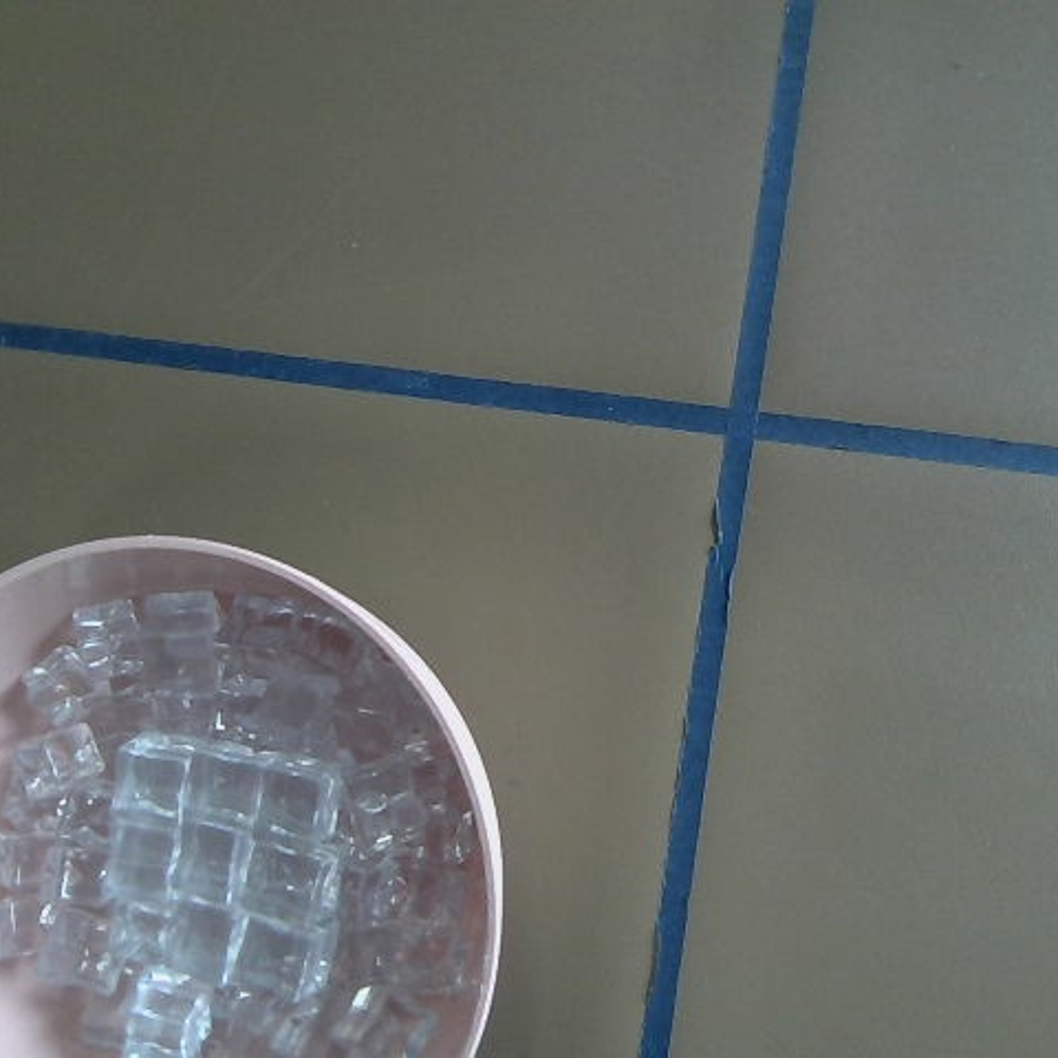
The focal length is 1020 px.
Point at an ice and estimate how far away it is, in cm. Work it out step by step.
Pixel: (60, 759)
Opposite edges: (18, 776), (94, 749)
Size in the image = √((94 − 18)² + (776 − 749)²) = 81 px
Physical size ≈ 2.7 cm
Distance = focal length × physical size / size in the image = 1020 × 2.7 / 81 = 34.0 cm
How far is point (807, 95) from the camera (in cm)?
36.7
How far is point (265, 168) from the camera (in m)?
0.391
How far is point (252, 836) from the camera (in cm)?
32.1
